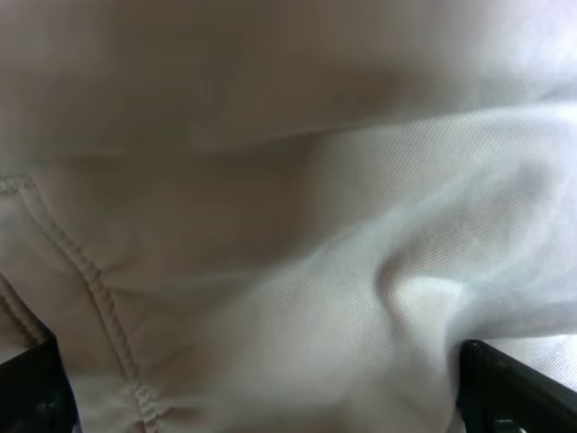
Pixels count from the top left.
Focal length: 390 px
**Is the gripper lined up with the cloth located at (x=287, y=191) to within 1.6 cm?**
no

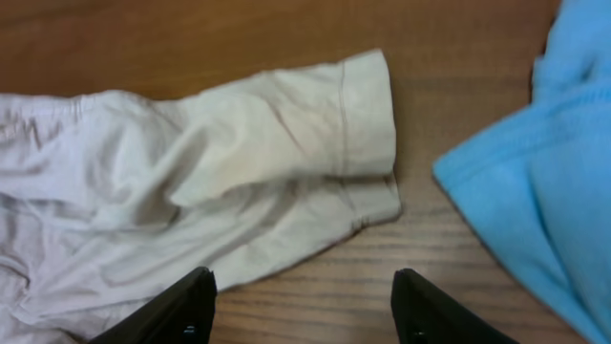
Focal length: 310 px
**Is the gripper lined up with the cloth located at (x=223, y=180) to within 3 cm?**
no

